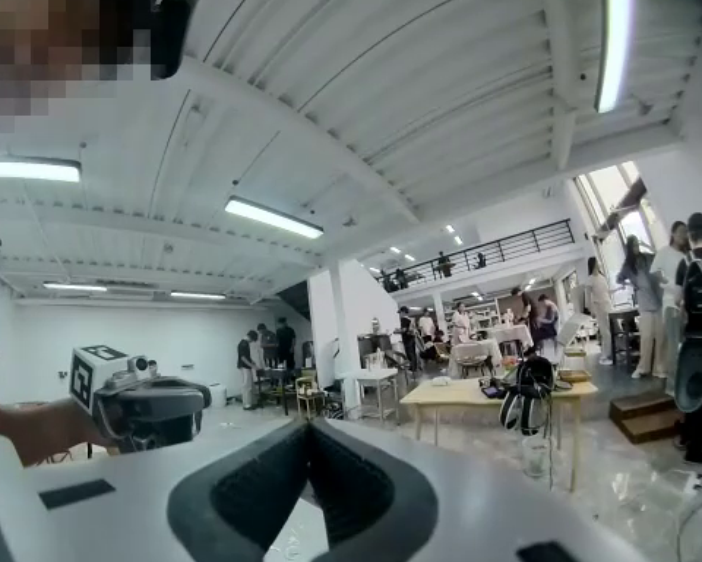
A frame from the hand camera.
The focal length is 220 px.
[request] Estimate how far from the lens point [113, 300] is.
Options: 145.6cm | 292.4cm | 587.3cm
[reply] 292.4cm
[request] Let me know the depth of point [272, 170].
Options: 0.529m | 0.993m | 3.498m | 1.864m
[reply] 1.864m
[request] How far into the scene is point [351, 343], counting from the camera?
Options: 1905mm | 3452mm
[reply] 3452mm
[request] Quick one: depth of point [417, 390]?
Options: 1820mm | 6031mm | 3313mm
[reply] 1820mm
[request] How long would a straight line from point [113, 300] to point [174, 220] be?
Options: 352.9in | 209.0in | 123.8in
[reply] 123.8in
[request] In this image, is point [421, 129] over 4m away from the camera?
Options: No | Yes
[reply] No
